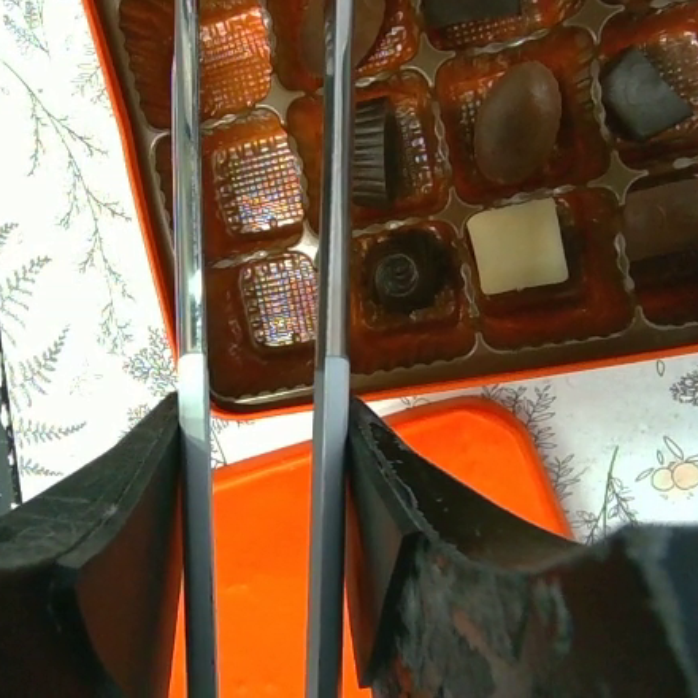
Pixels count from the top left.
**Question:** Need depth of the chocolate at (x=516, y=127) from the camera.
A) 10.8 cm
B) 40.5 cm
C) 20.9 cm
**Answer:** C)

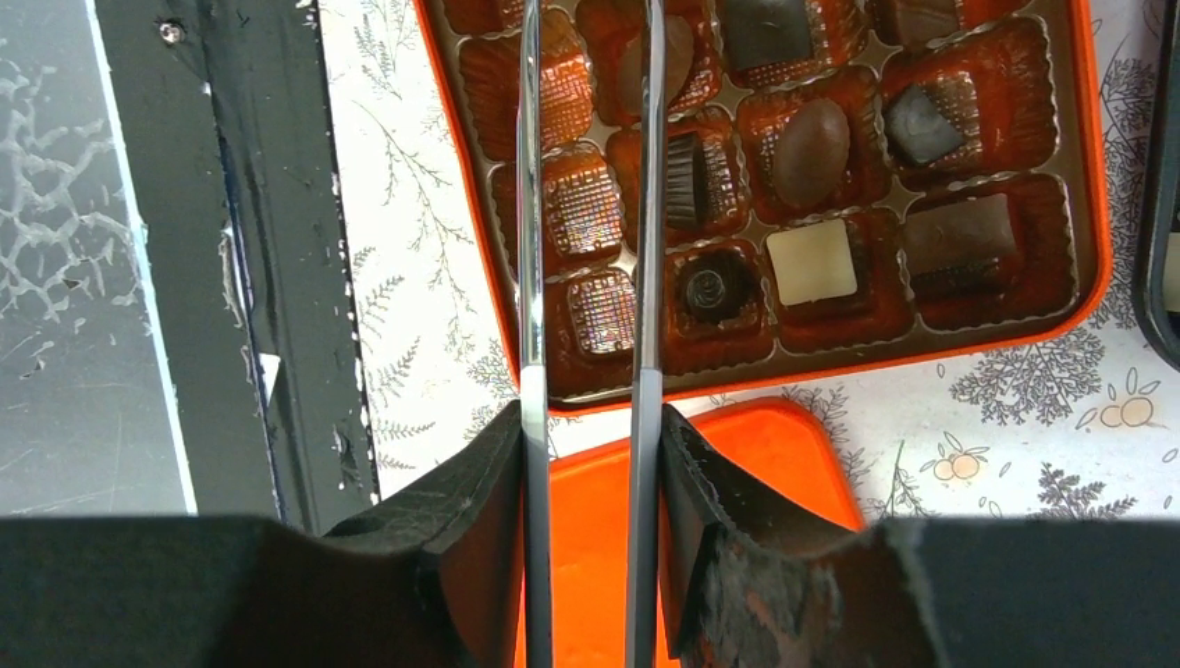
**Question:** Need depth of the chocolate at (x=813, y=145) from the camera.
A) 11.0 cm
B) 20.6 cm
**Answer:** B)

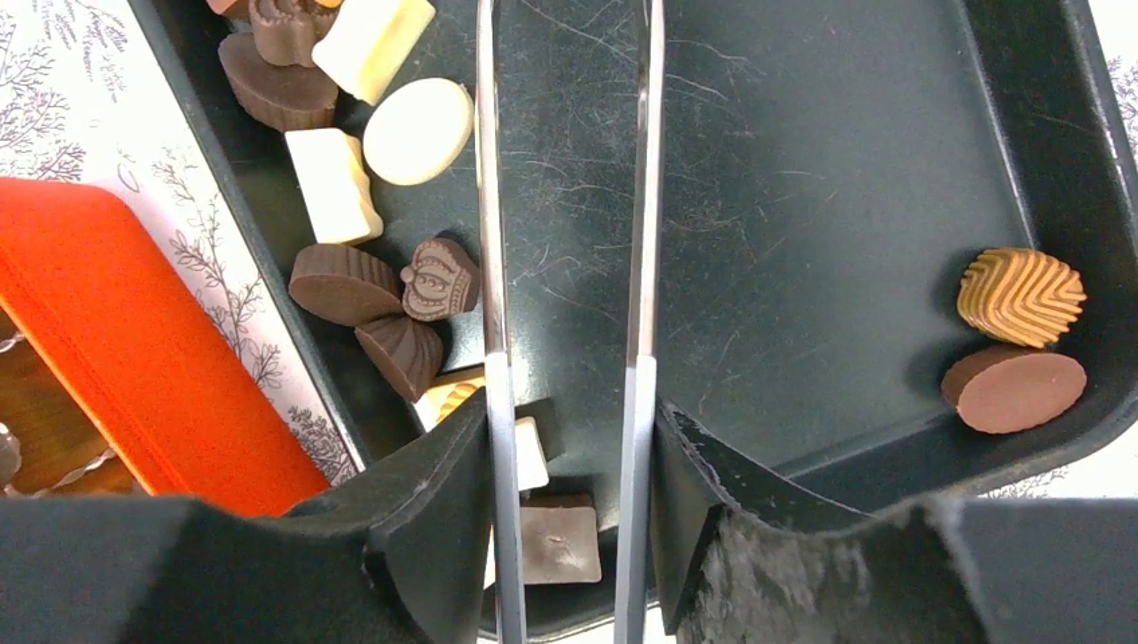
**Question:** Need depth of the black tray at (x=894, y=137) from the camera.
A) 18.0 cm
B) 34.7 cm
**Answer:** A)

